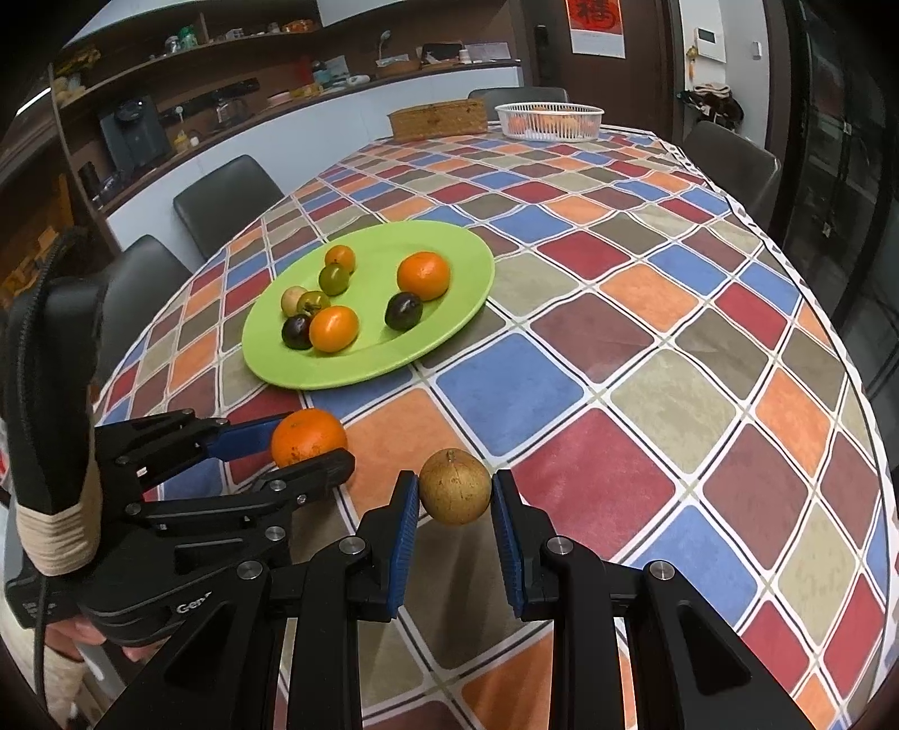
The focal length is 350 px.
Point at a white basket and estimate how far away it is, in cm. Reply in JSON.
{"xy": [529, 120], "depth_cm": 56.4}
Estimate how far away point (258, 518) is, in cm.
10.1
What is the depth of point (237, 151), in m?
0.848
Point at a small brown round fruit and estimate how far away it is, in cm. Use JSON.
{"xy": [454, 482], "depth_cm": 10.9}
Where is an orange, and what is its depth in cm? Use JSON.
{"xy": [310, 432], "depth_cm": 15.3}
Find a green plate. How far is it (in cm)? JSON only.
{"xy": [379, 351], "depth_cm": 21.9}
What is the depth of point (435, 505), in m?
0.110
